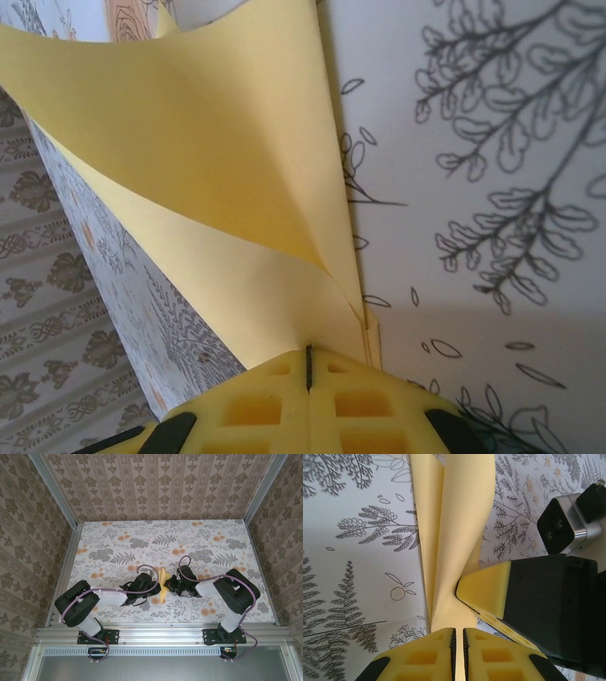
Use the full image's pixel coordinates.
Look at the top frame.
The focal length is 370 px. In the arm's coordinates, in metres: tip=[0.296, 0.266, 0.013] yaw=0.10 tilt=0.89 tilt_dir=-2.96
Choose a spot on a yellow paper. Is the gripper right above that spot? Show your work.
Yellow paper: pixel (217, 161)
Going straight down, the gripper lands at: (320, 360)
Offset right in the picture ≈ -0.015 m
Offset up in the picture ≈ 0.052 m
Picture right, in the arm's axes = (cos(yaw), sin(yaw)) = (cos(0.10), sin(0.10)) = (0.995, 0.100)
Picture up, in the arm's axes = (-sin(yaw), cos(yaw)) = (-0.100, 0.995)
Move = offset right · picture right + offset up · picture up = -0.015 · (0.995, 0.100) + 0.052 · (-0.100, 0.995) = (-0.020, 0.050) m
Target = tip + move = (0.296, 0.266) + (-0.020, 0.050) = (0.276, 0.316) m
Length of the move = √((-0.020)² + 0.050²) = 0.054 m
Lined up (within 0.02 m)? 0.054 ≥ 0.02, so no
